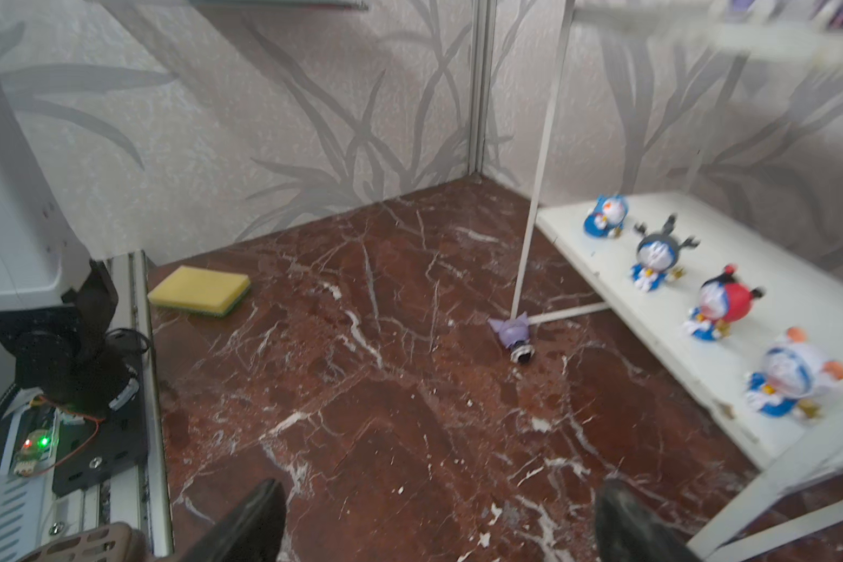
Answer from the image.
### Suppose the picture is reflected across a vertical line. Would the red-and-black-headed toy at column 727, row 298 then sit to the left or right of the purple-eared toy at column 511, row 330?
left

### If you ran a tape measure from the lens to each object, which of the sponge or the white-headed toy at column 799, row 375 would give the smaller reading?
the white-headed toy

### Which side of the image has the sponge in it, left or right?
left

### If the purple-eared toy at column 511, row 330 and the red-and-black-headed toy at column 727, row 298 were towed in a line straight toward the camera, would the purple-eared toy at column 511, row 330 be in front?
no

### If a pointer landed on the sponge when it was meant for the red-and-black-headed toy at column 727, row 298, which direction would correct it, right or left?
right

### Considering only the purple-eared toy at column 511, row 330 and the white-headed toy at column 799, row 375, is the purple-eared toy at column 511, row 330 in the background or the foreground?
the background

